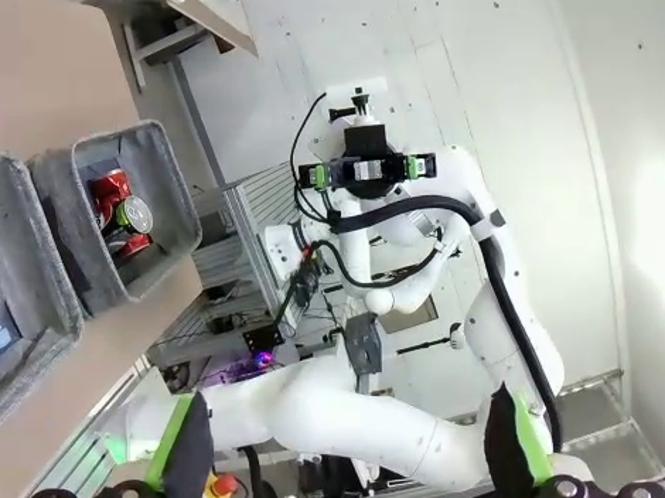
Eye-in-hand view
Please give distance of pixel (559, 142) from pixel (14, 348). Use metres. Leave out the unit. 3.51
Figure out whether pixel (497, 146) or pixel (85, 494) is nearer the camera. pixel (85, 494)
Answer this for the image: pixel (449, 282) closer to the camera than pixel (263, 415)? No.
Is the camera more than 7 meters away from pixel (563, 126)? No.
